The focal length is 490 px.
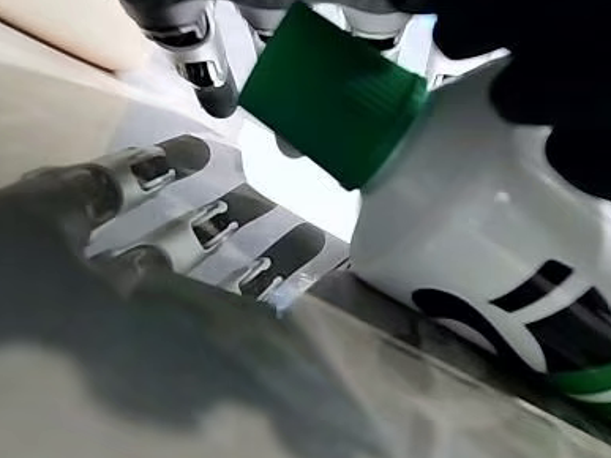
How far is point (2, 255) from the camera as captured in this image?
0.275 feet

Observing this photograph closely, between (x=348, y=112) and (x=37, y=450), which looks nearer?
(x=37, y=450)

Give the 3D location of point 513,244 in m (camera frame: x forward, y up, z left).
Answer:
(0.088, -0.003, -0.039)

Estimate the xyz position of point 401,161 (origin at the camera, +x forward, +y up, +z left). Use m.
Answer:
(0.093, 0.013, -0.019)

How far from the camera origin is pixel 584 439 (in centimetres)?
10.6

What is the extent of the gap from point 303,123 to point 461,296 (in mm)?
48

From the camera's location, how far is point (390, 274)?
0.314 feet

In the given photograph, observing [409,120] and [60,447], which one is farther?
[409,120]

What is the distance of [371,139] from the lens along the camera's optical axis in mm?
98

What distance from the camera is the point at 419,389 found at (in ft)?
0.36

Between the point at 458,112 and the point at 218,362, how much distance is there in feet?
0.19

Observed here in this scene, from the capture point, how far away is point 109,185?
12.8 cm

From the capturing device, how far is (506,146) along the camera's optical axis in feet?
0.26

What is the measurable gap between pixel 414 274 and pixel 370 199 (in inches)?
0.68

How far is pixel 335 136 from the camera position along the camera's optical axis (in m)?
0.10

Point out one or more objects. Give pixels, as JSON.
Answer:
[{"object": "green cap", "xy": [329, 93]}]

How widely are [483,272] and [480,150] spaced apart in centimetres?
2.5

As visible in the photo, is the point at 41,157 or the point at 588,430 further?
the point at 41,157
